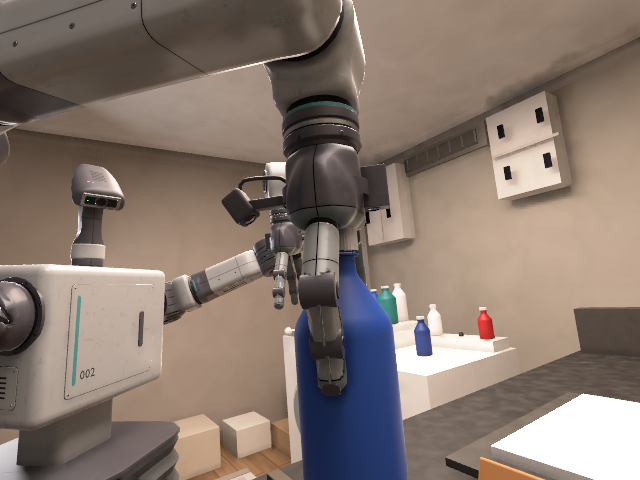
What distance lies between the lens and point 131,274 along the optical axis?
32.26 inches

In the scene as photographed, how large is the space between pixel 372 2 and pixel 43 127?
8.504 feet

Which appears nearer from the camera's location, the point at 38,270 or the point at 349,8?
the point at 349,8

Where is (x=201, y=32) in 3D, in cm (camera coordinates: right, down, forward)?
(-7.0, -12.3, 21.3)

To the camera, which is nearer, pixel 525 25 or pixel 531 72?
pixel 525 25

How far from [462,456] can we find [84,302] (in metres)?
0.779

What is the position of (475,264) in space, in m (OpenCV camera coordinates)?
(1.380, 0.217, 3.186)

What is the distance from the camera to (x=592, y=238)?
8.095ft

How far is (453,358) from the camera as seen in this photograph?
1916 mm

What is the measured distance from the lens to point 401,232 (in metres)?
3.672

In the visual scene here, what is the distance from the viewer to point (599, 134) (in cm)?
244.0

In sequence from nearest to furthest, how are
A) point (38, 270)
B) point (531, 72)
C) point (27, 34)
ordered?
1. point (27, 34)
2. point (38, 270)
3. point (531, 72)

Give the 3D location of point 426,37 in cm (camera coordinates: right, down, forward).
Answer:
(62.5, -118.8, 210.6)

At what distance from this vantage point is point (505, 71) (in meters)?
2.529

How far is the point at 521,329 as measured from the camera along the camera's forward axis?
2.854 m

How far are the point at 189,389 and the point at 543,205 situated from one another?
3.263 meters

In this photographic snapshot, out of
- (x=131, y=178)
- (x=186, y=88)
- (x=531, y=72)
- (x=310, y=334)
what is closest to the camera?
(x=310, y=334)

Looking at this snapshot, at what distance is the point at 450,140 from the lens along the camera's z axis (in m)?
3.364

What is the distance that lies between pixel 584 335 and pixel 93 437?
1.745m

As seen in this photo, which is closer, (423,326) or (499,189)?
(423,326)

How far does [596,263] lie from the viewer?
8.029ft

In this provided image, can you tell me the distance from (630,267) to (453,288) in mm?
1329

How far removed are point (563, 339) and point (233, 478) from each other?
2556mm
